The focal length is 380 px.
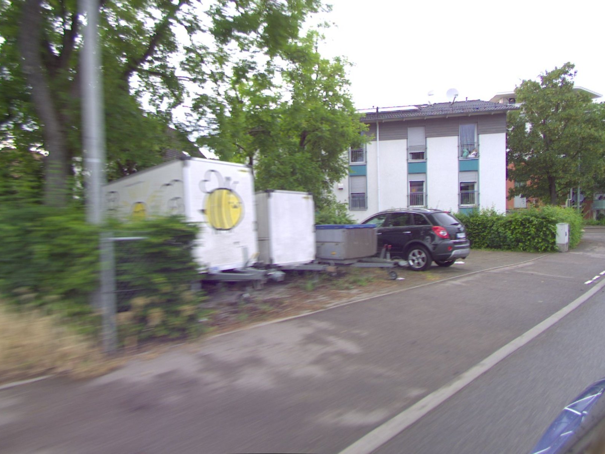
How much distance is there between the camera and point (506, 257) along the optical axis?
14558 mm

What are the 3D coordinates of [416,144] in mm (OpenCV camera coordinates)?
(7152, -5007, 24207)

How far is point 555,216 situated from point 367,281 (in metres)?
13.2

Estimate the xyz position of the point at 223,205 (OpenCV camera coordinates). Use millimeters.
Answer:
(-1440, -375, 6693)

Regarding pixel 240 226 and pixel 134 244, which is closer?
pixel 134 244

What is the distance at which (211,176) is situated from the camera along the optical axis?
6.51 metres

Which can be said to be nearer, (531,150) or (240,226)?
(240,226)

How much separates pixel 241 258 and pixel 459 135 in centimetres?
2085

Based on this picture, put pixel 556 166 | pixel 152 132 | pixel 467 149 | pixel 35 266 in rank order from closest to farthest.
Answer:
pixel 35 266 → pixel 152 132 → pixel 467 149 → pixel 556 166

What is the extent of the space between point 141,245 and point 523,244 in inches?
716

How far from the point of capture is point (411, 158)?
2447 cm

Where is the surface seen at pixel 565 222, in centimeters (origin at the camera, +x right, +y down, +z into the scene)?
(1121, -18, 1695)

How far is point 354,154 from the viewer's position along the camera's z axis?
28.5 meters

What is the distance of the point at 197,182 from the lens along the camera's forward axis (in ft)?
20.5

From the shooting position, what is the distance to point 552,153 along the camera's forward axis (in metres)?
26.0

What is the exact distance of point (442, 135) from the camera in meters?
23.9

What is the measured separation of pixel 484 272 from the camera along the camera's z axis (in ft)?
33.4

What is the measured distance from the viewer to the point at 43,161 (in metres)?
7.81

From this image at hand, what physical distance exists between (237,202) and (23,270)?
366 centimetres

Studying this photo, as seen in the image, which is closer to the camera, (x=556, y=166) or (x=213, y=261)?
(x=213, y=261)

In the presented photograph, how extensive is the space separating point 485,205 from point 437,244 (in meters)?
15.4

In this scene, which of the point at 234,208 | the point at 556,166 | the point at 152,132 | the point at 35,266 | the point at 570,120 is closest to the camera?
the point at 35,266

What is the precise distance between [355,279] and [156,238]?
17.7ft
